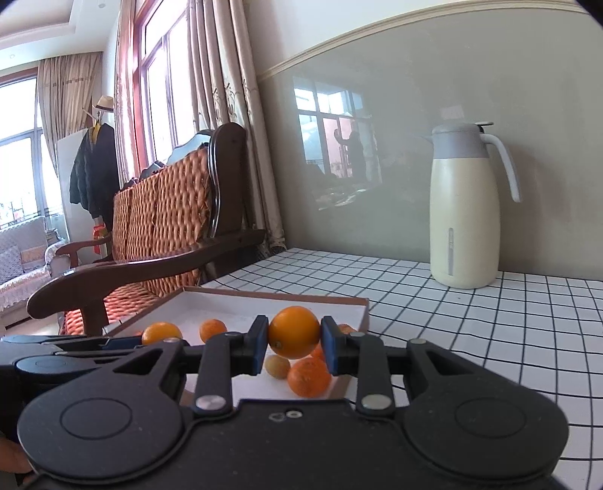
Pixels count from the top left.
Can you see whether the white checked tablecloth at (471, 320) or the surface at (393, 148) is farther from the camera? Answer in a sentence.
It's the surface at (393, 148).
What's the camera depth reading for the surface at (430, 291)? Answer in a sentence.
Its depth is about 0.428m.
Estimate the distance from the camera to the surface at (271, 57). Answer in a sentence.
It's about 0.726m away.
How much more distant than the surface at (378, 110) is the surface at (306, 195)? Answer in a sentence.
I'd say 0.225m.
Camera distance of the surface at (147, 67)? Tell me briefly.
Close to 1.615m.
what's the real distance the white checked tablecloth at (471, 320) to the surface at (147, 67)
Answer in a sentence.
I'd say 2.481m.
